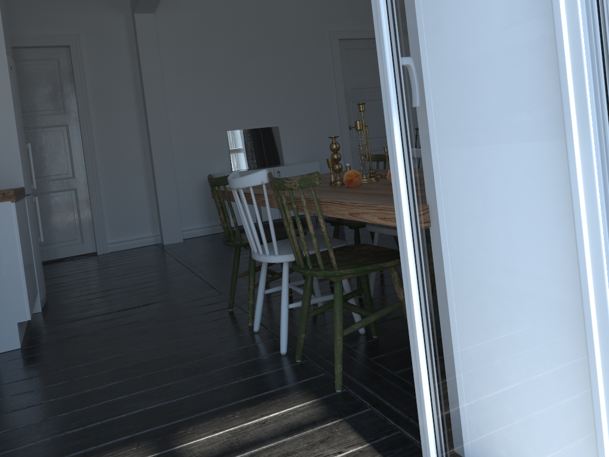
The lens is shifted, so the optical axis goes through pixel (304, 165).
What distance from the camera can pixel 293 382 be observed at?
6.81ft

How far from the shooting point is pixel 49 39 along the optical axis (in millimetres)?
5713

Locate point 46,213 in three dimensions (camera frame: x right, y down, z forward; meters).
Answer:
(-2.83, 0.52, 5.74)

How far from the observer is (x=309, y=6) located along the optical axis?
7050 millimetres

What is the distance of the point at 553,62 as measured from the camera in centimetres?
1536

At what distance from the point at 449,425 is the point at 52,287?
11430 mm

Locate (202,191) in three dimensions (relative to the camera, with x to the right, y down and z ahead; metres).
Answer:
(-1.25, 0.32, 6.40)

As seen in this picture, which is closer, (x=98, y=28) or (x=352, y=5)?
(x=98, y=28)

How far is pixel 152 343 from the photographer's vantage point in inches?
108

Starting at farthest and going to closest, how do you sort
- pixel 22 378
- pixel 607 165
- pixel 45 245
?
pixel 45 245 → pixel 22 378 → pixel 607 165

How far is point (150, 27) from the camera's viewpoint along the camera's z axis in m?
5.99

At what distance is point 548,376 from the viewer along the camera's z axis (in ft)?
45.8

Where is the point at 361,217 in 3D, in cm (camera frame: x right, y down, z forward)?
(19, 17, 170)

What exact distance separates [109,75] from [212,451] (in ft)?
16.8

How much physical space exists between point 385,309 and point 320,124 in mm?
5134

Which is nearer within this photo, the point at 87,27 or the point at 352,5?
the point at 87,27

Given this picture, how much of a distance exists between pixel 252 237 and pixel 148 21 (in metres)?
4.28

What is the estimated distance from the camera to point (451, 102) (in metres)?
15.4

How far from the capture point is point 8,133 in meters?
3.59

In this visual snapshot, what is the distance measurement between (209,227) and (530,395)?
1148 centimetres

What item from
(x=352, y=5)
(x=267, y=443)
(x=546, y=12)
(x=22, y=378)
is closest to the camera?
(x=267, y=443)

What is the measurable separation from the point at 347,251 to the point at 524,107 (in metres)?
14.8

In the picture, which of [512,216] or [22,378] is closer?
[22,378]
